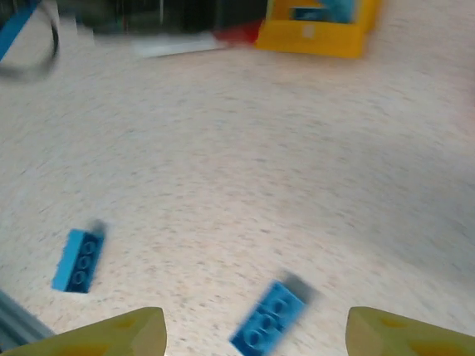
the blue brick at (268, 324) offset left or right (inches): right: 0.5
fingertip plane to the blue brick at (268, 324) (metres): 0.125
